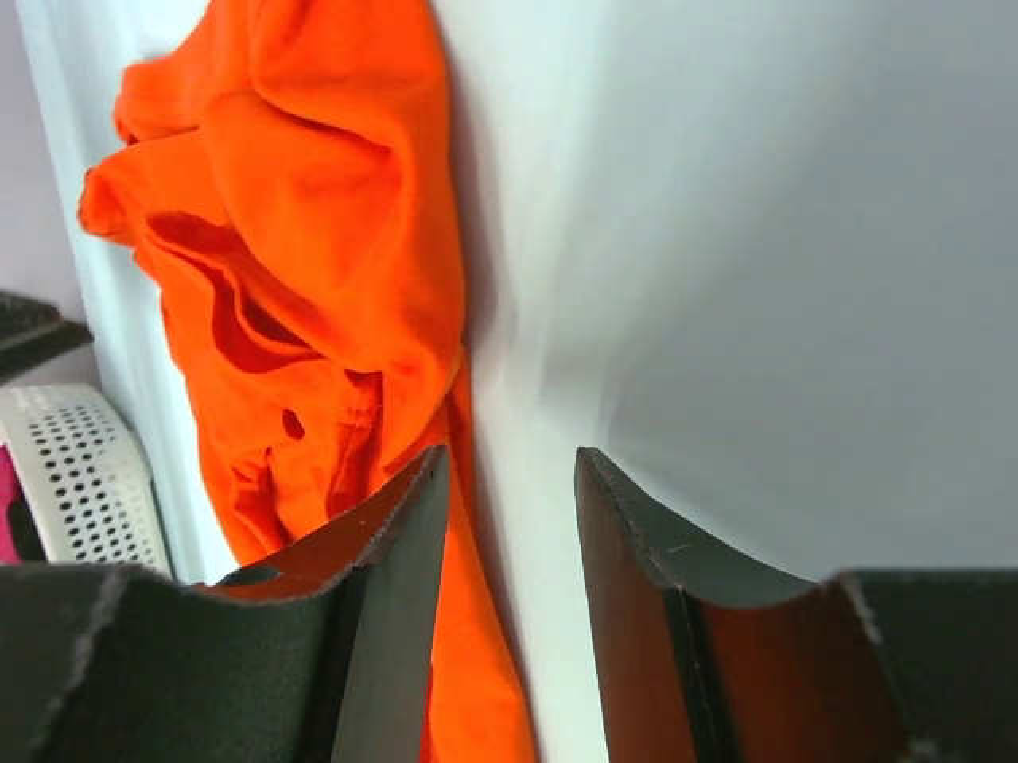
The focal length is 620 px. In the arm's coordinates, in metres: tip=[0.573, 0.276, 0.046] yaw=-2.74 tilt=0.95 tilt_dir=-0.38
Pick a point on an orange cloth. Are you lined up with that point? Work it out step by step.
Orange cloth: pixel (277, 189)
Spot straight below the gripper: (592, 410)
Gap right in the image: about -0.094 m
Gap up in the image: about 0.060 m
Image right, in the arm's axes = (cos(yaw), sin(yaw)) = (cos(-2.74), sin(-2.74)) = (-0.920, -0.391)
Image up, in the arm's axes = (-sin(yaw), cos(yaw)) = (0.391, -0.920)
Move = gap right * image right + gap up * image up = -0.094 * (-0.920, -0.391) + 0.060 * (0.391, -0.920) = (0.110, -0.018) m
Target = tip + move = (0.573, 0.276) + (0.110, -0.018) = (0.683, 0.258) m
Length of the move = sqrt(0.110^2 + (-0.018)^2) = 0.111 m
Lined up (within 0.02 m)? 0.111 >= 0.02, so no
